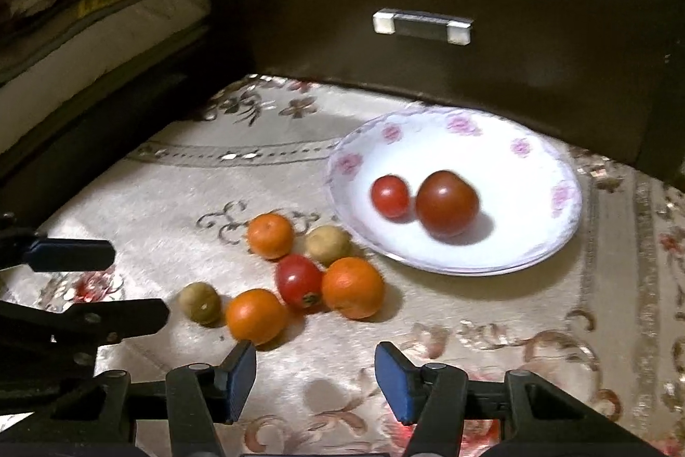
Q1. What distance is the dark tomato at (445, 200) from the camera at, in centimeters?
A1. approx. 21.5 cm

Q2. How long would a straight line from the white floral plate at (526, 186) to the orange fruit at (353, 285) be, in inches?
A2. approx. 6.4 in

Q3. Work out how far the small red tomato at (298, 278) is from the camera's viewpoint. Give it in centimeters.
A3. approx. 21.5 cm

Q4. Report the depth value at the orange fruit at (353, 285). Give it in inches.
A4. approx. 7.9 in

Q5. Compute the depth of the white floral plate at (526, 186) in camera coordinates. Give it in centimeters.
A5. approx. 25.4 cm

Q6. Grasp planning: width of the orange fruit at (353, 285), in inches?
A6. approx. 1.4 in

